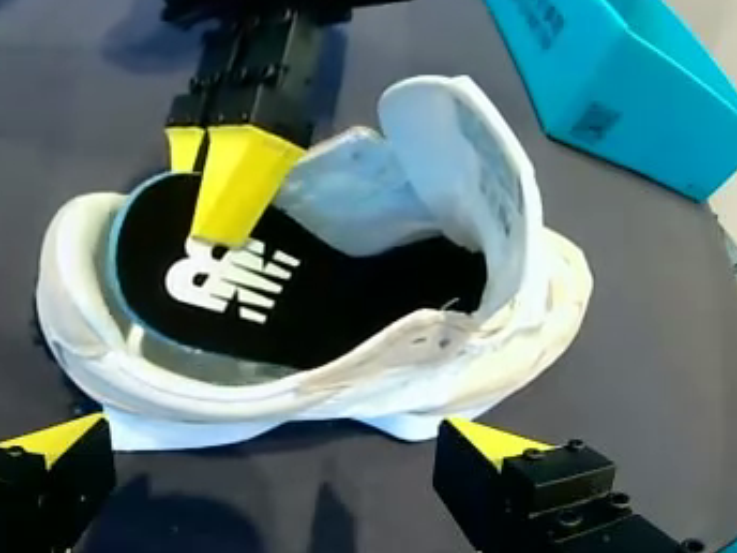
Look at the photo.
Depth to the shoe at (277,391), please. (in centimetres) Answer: Maybe 13.6 cm.
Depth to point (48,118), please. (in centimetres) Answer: Maybe 24.7 cm.
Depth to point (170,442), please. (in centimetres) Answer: Maybe 18.4 cm.
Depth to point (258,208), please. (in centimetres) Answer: Maybe 13.9 cm.
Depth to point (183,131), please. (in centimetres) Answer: Maybe 14.1 cm.
